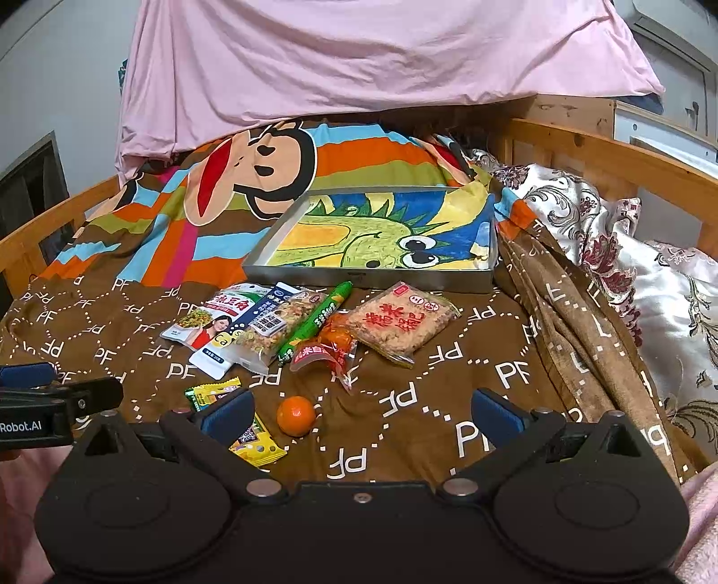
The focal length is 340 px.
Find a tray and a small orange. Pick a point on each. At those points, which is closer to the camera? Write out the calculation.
Tray: pixel (368, 275), depth ≈ 41.8 cm
Small orange: pixel (295, 415), depth ≈ 25.8 cm
Comparison: 25.8 < 41.8
Closer to the camera: small orange
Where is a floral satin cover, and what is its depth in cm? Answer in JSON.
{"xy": [628, 269], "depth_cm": 25.3}
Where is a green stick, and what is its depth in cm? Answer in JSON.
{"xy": [316, 321], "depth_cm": 36.3}
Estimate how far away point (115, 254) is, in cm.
49.3
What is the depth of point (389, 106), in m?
0.69
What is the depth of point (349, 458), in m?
0.23
